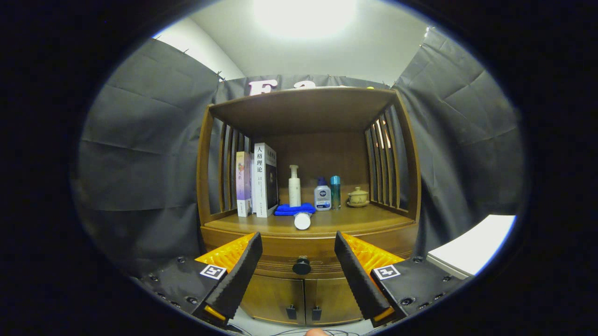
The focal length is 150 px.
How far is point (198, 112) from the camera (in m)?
0.888
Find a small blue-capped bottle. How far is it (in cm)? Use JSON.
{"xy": [322, 195], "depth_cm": 53.0}
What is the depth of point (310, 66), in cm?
208.0
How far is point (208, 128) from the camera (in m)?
0.362
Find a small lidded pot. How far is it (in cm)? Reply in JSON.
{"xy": [358, 197], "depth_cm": 53.1}
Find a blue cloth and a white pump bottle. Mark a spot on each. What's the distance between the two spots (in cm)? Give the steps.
Blue cloth: at (295, 209), depth: about 48.4 cm
White pump bottle: at (295, 186), depth: about 54.6 cm
Difference in the image plane: about 8.0 cm
Depth difference = 54.6 - 48.4 = 6.2 cm
Straight-line distance = sqrt(difference in the image plane^2 + depth difference^2) = sqrt(8.0^2 + 6.2^2) = 10.1 cm
